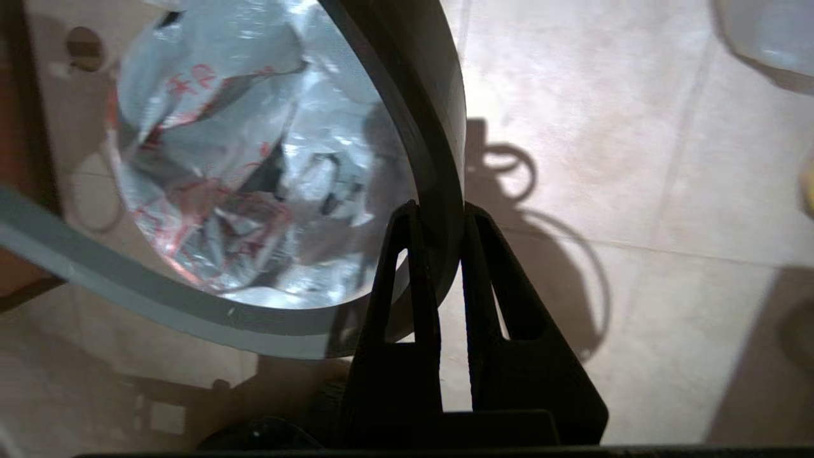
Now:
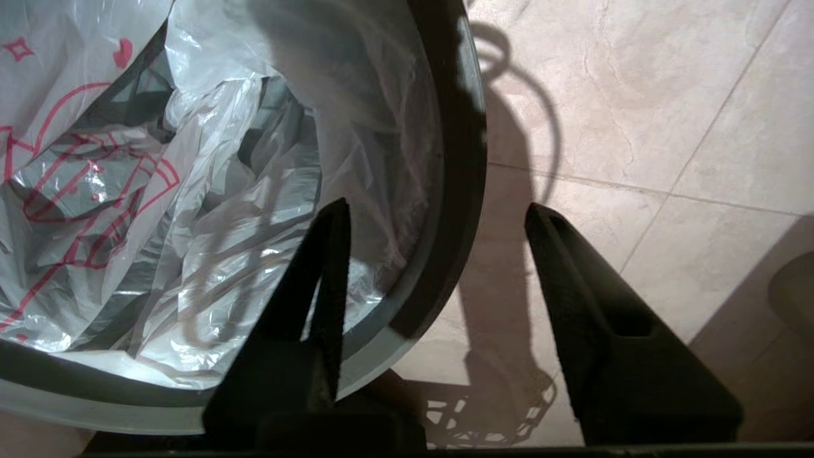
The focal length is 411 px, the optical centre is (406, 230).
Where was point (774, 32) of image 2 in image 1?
[690, 126]
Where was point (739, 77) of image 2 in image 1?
[676, 156]
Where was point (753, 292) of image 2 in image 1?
[764, 344]
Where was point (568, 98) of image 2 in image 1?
[547, 178]
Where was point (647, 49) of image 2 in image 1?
[598, 142]
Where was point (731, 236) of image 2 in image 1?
[719, 286]
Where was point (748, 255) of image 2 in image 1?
[743, 304]
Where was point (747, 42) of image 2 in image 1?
[672, 133]
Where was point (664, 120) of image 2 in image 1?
[626, 190]
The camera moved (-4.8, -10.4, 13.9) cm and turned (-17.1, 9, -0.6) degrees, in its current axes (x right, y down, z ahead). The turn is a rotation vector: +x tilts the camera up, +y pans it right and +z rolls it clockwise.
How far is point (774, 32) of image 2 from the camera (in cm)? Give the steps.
In image 1: (690, 126)
Lens distortion: small
With the camera's turn undone = (690, 126) rotated by (17.1, -9, 0.6) degrees = (632, 1)
Shift in x = 632 − 774 = -142 px
Pixels from centre = 632 − 406 = 226 px
Depth = (focal length × move right − pixels from centre × move ahead) / shift = (411 × (-4.8) − 226 × 13.9) / (-142) = (-1972.8 − 3141.4) / (-142) = -5114.2 / (-142) = 36.0 cm
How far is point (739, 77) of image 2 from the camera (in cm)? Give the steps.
In image 1: (676, 156)
Lens distortion: small
With the camera's turn undone = (676, 156) rotated by (17.1, -9, 0.6) degrees = (614, 34)
Shift in x = 614 − 739 = -125 px
Pixels from centre = 614 − 406 = 208 px
Depth = (focal length × move right − pixels from centre × move ahead) / shift = (411 × (-4.8) − 208 × 13.9) / (-125) = (-1972.8 − 2891.2) / (-125) = -4864 / (-125) = 38.9 cm
